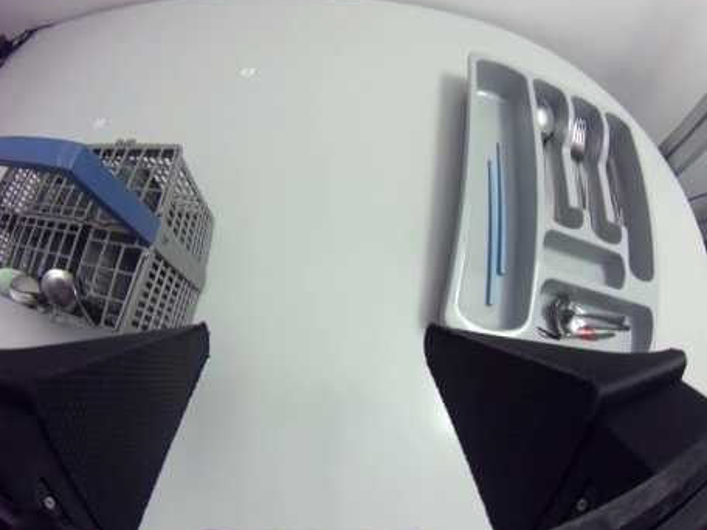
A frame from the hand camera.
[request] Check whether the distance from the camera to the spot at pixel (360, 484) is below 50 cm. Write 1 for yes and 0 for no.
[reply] 1
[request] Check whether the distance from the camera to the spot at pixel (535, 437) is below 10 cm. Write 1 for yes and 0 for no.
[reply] 1
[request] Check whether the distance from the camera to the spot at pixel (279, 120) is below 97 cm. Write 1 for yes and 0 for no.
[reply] 1
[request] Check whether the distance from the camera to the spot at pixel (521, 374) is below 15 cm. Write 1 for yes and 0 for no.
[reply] 1
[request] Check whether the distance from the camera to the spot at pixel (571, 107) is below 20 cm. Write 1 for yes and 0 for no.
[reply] 0
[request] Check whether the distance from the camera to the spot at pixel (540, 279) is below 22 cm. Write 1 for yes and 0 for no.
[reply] 0
